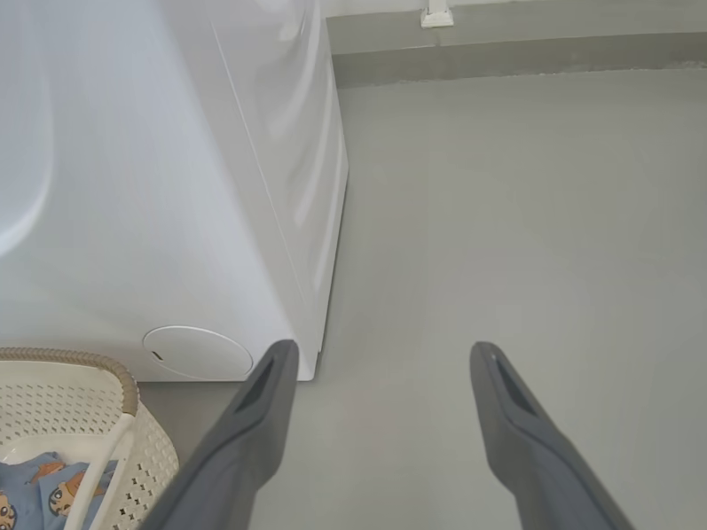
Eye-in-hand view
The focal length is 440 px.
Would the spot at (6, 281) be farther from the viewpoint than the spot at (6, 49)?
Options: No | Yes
Yes
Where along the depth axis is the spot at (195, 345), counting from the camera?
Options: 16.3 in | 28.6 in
16.3 in
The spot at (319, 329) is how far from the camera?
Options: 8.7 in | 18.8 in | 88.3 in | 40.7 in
18.8 in
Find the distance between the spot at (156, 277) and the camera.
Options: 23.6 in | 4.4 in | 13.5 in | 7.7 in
13.5 in
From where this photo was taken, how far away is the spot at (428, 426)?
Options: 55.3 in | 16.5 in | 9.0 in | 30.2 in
16.5 in
